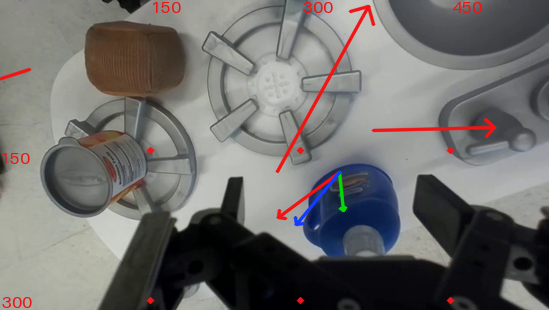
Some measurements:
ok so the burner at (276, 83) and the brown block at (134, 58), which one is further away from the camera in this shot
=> The burner is further.
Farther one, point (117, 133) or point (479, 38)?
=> Point (117, 133) is the more distant one.
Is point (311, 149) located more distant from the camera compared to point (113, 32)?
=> Yep
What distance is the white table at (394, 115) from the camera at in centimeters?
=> Around 27.4 cm.
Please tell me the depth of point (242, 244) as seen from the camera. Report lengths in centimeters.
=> 9.5 cm from the camera.
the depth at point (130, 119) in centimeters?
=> About 30.4 cm from the camera.
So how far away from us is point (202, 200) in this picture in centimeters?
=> Around 33.4 cm.
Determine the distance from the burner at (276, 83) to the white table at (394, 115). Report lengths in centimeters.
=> I'd say 10.7 cm.
